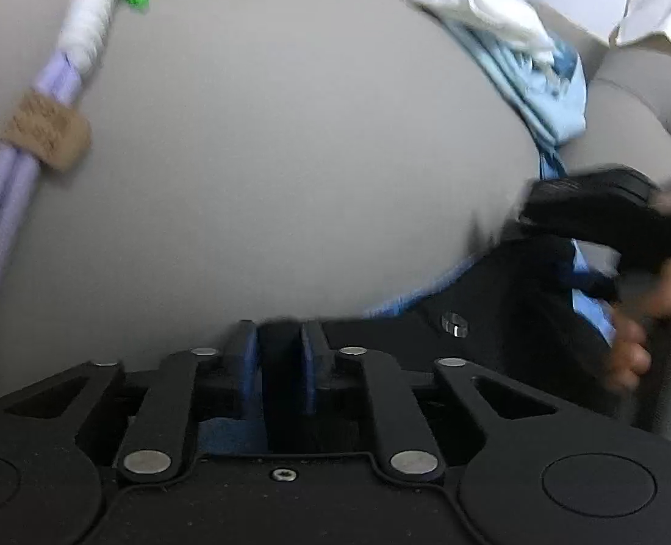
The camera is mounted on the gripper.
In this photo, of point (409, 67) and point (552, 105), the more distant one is point (552, 105).
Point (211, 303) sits 7 inches from the camera.
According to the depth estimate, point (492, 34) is 15 inches from the camera.
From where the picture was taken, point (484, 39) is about 15 inches away.
